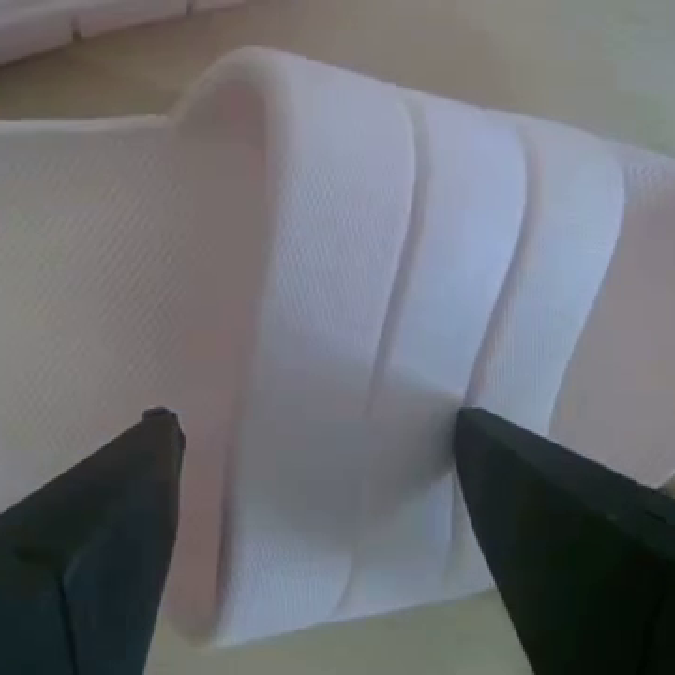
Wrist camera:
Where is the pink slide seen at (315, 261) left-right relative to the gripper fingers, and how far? 4 millimetres to the left or so.
